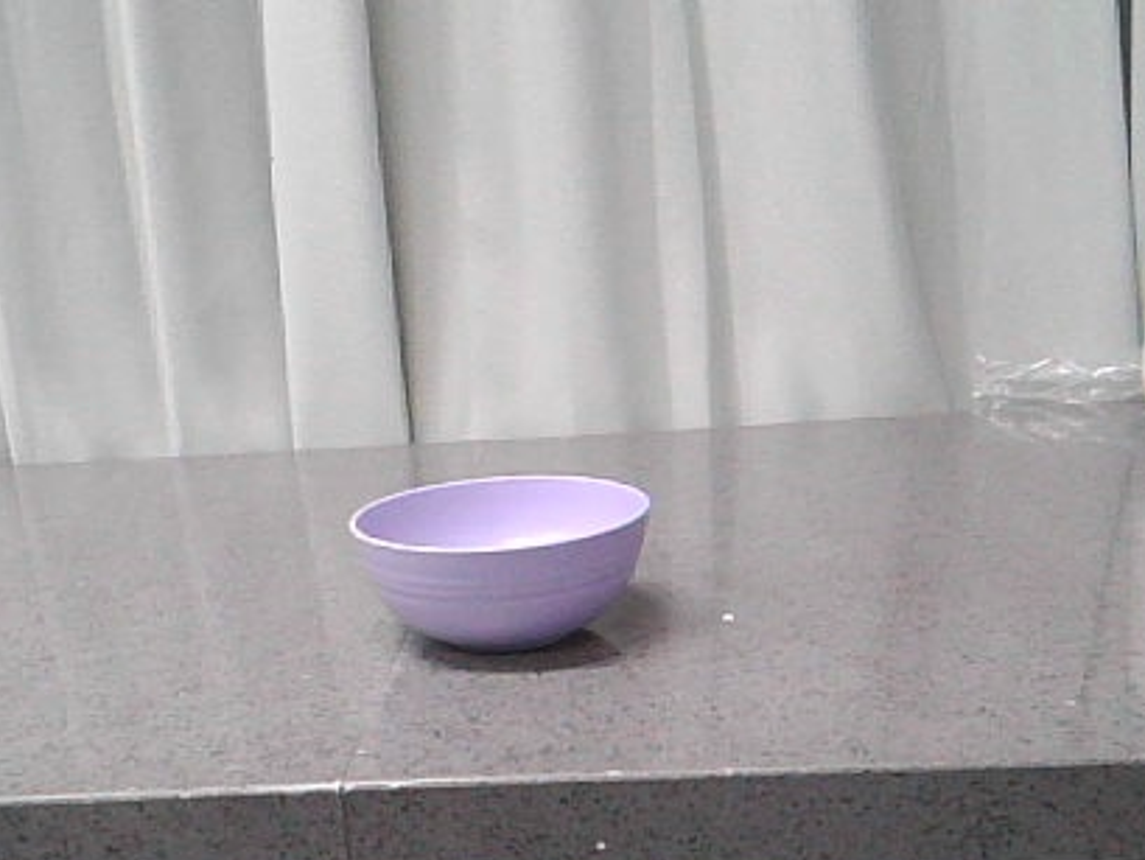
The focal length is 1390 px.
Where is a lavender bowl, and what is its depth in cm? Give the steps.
Position in the image: (494, 561)
Edges: (365, 564), (634, 564)
Size in the image = 634 - 365 = 269 px
Physical size ≈ 11.3 cm
Depth = focal length · physical size / size in the image = 1390 · 11.3 / 269 = 58.4 cm
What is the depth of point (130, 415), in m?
1.11
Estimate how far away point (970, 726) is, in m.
0.49
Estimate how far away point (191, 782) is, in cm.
49.6
